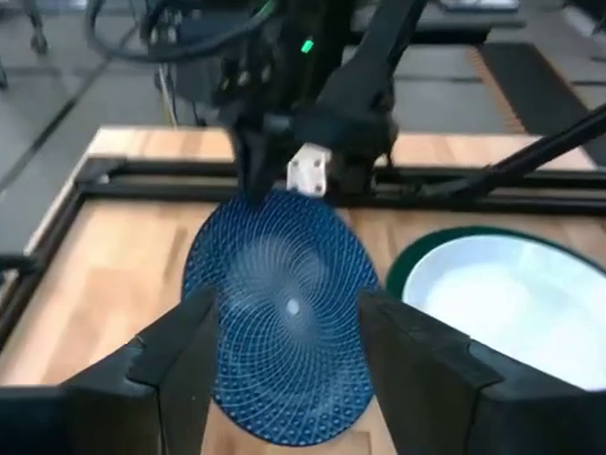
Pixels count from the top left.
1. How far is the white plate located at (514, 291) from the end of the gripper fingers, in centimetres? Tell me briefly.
40.6 centimeters in a straight line.
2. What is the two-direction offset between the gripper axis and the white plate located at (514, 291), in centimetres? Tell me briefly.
It's 25.9 centimeters right and 14.6 centimeters down.
